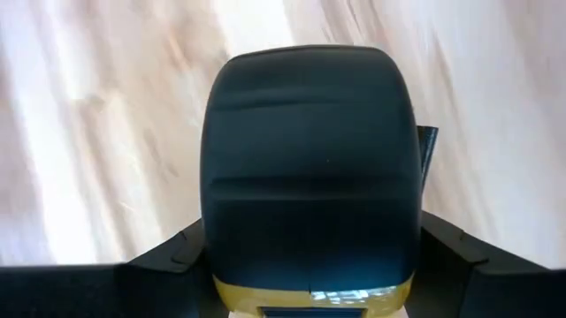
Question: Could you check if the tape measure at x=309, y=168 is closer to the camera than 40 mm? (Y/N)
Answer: N

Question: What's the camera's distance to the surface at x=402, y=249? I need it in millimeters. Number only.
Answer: 63

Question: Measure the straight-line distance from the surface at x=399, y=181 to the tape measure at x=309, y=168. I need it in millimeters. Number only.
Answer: 20

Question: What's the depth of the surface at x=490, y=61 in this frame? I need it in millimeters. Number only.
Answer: 176

